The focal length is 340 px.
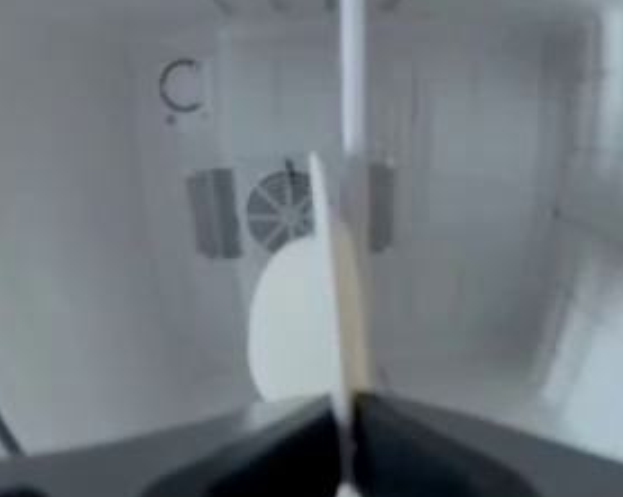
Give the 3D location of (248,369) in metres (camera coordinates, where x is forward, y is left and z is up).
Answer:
(0.362, 0.070, -0.133)

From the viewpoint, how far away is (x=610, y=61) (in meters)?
0.171

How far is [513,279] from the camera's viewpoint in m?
0.325

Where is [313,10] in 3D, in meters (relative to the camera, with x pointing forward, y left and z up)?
(0.229, 0.001, 0.184)

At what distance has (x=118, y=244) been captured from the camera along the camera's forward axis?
0.849 ft

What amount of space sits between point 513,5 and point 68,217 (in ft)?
1.136

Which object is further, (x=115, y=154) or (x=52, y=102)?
(x=115, y=154)

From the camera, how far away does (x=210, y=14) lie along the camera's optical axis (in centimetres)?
22.4

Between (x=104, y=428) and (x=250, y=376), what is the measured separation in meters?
0.161

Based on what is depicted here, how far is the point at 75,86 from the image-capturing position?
19.8 cm

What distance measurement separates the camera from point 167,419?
11.67 inches

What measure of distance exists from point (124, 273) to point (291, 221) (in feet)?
0.490

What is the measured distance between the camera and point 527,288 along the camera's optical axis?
31.9cm

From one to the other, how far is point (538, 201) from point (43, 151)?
1.321ft

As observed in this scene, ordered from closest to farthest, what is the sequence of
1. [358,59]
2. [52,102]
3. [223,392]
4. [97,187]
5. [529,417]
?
[358,59] < [52,102] < [97,187] < [529,417] < [223,392]

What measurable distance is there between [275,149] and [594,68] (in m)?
0.272

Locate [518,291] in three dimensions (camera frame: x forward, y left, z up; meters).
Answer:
(0.329, -0.224, -0.049)

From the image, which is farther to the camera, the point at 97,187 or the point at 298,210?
the point at 298,210

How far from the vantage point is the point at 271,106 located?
27.5cm

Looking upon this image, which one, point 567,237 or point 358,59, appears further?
point 567,237

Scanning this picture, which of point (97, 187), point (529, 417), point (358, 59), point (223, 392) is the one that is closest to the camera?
point (358, 59)

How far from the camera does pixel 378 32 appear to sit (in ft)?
0.819

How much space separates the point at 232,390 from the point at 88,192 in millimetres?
229
